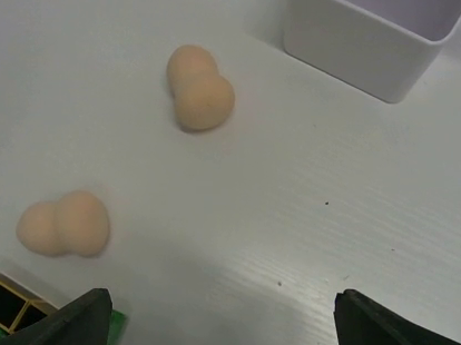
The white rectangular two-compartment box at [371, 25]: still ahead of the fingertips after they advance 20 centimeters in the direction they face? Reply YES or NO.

NO

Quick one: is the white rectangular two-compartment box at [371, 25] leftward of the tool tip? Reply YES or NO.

NO

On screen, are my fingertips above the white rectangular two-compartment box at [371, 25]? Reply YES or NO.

NO

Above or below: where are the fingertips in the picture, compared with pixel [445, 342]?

above

